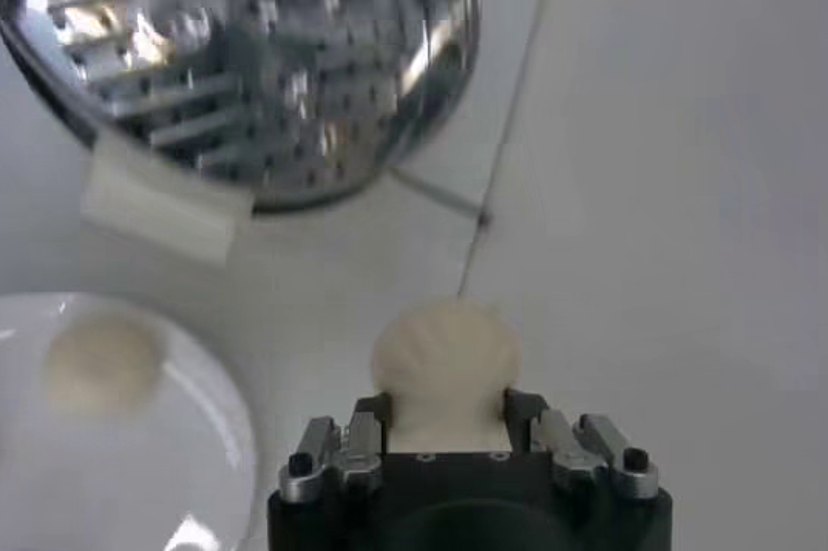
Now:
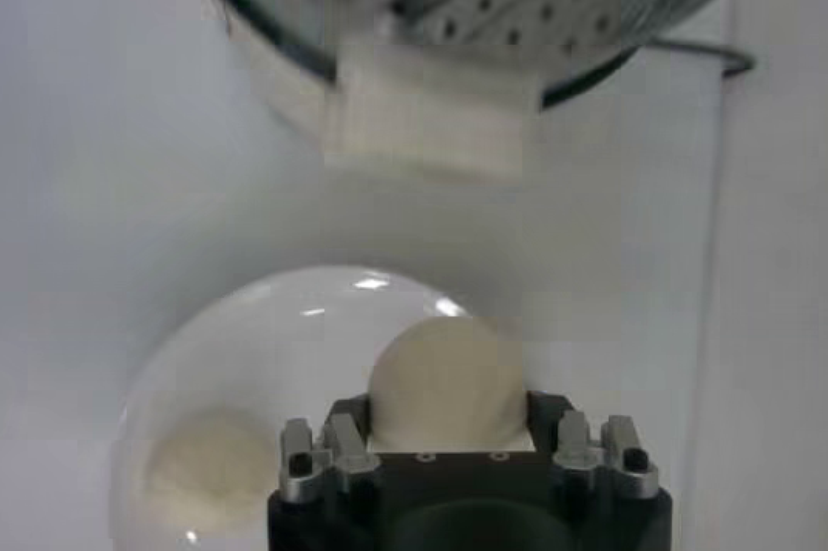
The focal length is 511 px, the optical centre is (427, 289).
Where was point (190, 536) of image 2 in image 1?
out of view
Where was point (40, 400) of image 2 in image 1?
out of view
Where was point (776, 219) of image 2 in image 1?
[478, 305]
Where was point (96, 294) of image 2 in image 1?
out of view
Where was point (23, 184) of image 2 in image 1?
out of view
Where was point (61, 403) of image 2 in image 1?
out of view
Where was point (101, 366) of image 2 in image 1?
out of view
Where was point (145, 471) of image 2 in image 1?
out of view
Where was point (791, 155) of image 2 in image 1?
[497, 260]
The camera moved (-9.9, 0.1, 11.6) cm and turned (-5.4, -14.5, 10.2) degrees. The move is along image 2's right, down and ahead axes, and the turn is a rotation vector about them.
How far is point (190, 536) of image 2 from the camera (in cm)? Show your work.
Match in image 1: out of view, so can't triangulate
Estimated depth ≈ 33.8 cm
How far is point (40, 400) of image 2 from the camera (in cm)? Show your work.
Match in image 1: out of view, so can't triangulate
Estimated depth ≈ 32.5 cm
